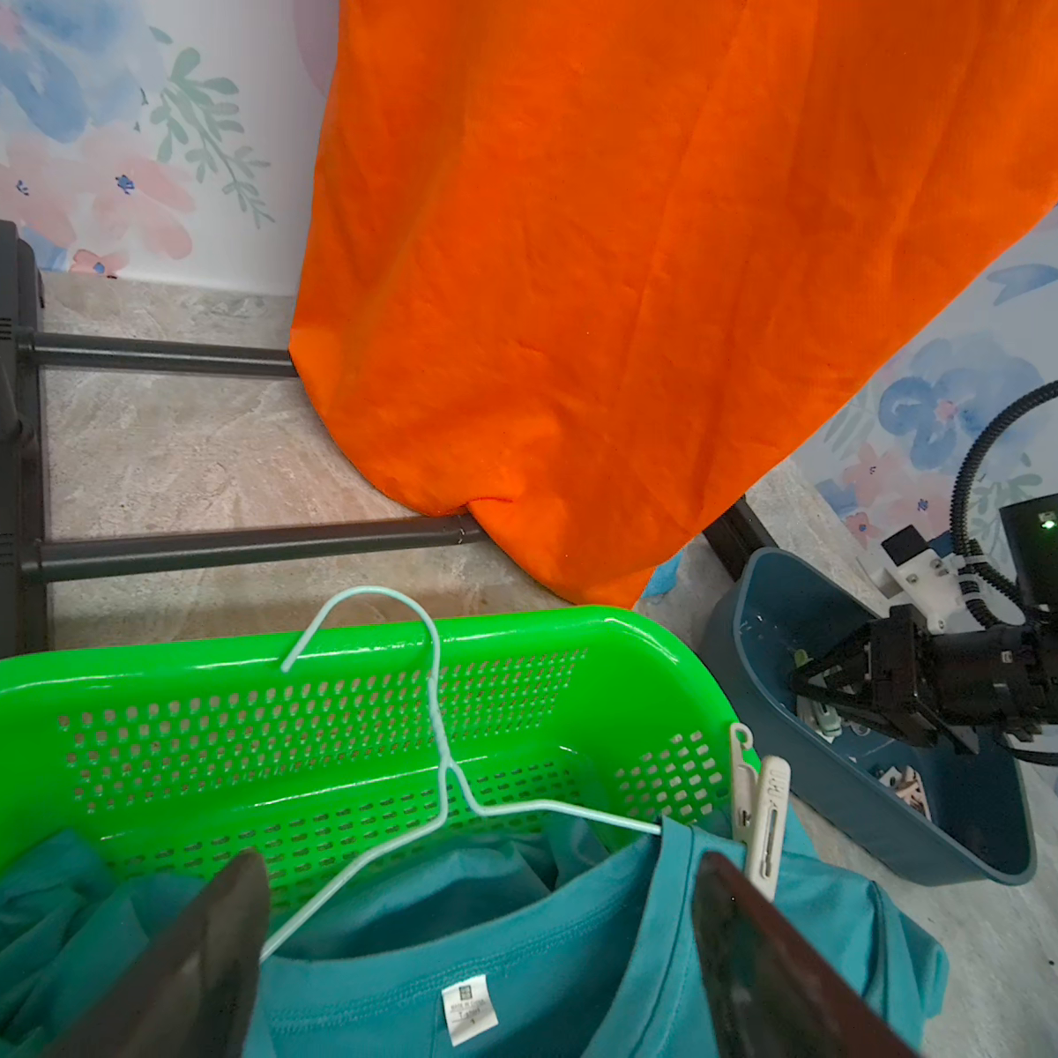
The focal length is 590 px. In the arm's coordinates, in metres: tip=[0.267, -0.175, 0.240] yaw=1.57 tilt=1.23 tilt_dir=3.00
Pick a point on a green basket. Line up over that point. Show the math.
Green basket: at (168, 751)
Where the gripper would land: (316, 997)
Error right in the picture ≈ -0.072 m
Error up in the picture ≈ 0.078 m
Picture right, in the arm's axes = (cos(yaw), sin(yaw)) = (cos(1.57), sin(1.57)) = (0.001, 1.000)
Picture up, in the arm's axes = (-sin(yaw), cos(yaw)) = (-1.000, 0.001)
Move = error right × picture right + error up × picture up = -0.072 × (0.001, 1.000) + 0.078 × (-1.000, 0.001) = (-0.078, -0.072) m
Target = tip + move = (0.267, -0.175) + (-0.078, -0.072) = (0.189, -0.247) m
Length of the move = √((-0.078)² + (-0.072)²) = 0.106 m
Lined up before the move (within 0.02 m)? 0.106 ≥ 0.02, so no
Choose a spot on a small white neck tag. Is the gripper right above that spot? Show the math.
Small white neck tag: at (468, 1008)
Where the gripper would land: (316, 997)
Error right in the picture ≈ 0.062 m
Error up in the picture ≈ 0.001 m
Picture right, in the arm's axes = (cos(yaw), sin(yaw)) = (cos(1.57), sin(1.57)) = (0.001, 1.000)
Picture up, in the arm's axes = (-sin(yaw), cos(yaw)) = (-1.000, 0.001)
Move = error right × picture right + error up × picture up = 0.062 × (0.001, 1.000) + 0.001 × (-1.000, 0.001) = (-0.001, 0.062) m
Target = tip + move = (0.267, -0.175) + (-0.001, 0.062) = (0.266, -0.113) m
Length of the move = √((-0.001)² + 0.062²) = 0.062 m
Lined up (within 0.02 m)? 0.062 ≥ 0.02, so no
